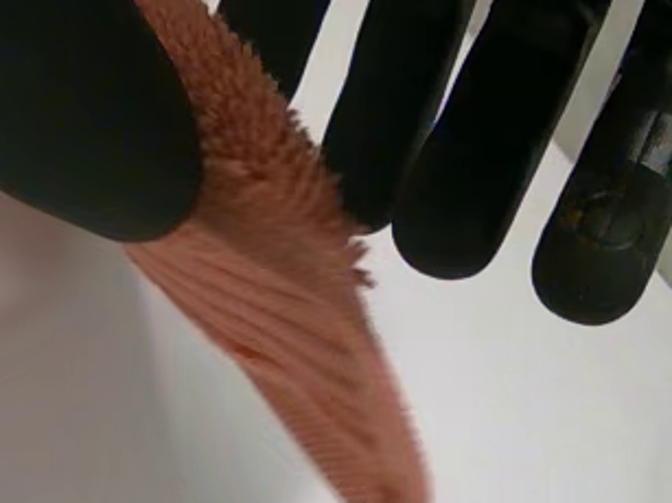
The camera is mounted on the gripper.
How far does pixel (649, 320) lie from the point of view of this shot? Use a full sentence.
The camera's distance to pixel (649, 320) comes out to 582 millimeters.
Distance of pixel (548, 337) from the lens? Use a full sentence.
Pixel (548, 337) is at a depth of 457 millimeters.
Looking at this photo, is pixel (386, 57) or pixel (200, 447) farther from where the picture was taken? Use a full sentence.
Between pixel (386, 57) and pixel (200, 447), the more distant from the lens is pixel (200, 447).
